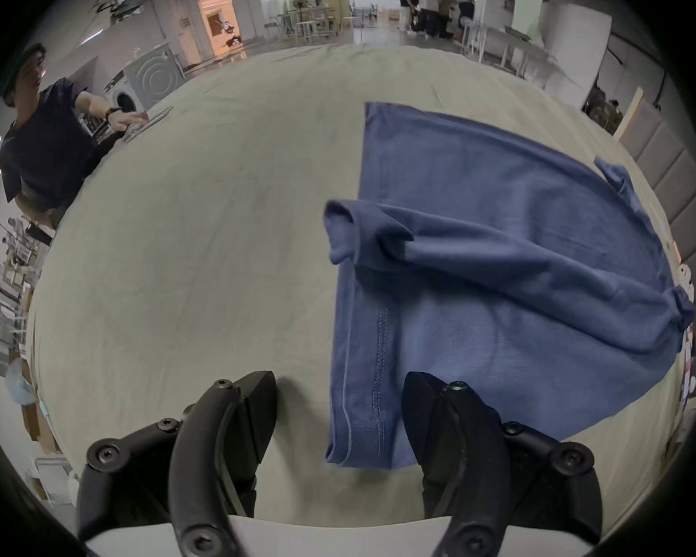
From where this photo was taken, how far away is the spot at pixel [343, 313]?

14.0cm

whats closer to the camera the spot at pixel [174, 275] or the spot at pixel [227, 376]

the spot at pixel [227, 376]

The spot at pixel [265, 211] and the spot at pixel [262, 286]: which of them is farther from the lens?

the spot at pixel [265, 211]

